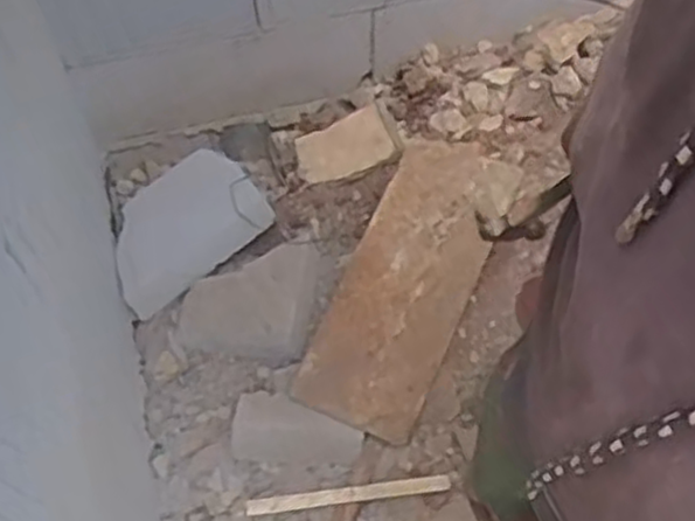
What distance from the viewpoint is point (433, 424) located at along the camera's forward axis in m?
1.343

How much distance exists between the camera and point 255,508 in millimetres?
1275

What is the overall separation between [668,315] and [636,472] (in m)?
0.064

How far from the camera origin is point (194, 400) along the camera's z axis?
1454 mm

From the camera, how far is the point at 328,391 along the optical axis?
135.7cm

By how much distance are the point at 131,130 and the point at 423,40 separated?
0.599 m

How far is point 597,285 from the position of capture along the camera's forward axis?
0.332 metres

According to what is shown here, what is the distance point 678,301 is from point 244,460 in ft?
3.765

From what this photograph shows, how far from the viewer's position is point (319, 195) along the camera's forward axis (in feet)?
5.324

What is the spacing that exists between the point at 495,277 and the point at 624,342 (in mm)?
1107

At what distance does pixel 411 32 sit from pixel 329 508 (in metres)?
0.917

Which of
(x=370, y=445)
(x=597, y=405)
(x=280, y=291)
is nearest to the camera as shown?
(x=597, y=405)

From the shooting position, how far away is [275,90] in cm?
171.0

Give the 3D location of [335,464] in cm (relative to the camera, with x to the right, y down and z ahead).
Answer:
(-1.8, 32.2, 136.4)

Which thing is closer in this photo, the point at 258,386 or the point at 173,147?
the point at 258,386

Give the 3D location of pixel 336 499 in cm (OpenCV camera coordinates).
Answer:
(-1.6, 35.9, 129.8)

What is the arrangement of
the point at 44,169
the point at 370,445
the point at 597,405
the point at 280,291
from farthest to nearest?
the point at 44,169 → the point at 280,291 → the point at 370,445 → the point at 597,405

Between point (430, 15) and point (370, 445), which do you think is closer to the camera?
point (370, 445)

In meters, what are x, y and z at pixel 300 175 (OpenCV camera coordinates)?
(-0.089, -0.162, 1.651)

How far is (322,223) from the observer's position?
5.145ft

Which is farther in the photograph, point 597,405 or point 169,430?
point 169,430

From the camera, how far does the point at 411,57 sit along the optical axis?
1.739 m

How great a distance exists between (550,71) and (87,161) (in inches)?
36.02
